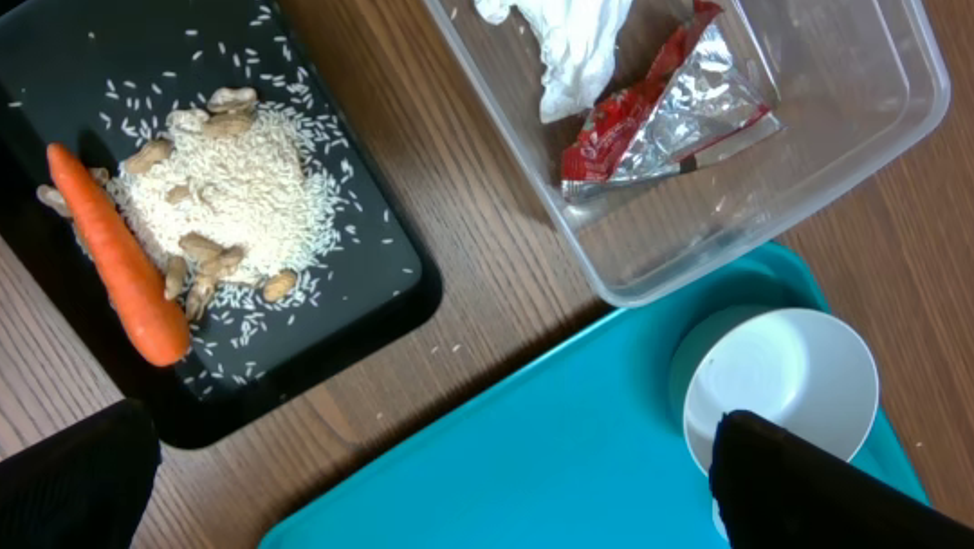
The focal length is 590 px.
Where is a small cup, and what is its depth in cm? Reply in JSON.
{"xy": [772, 362], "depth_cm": 38.0}
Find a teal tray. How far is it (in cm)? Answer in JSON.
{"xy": [552, 466], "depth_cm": 39.0}
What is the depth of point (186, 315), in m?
0.34
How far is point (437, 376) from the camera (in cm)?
37.5
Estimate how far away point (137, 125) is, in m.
0.33
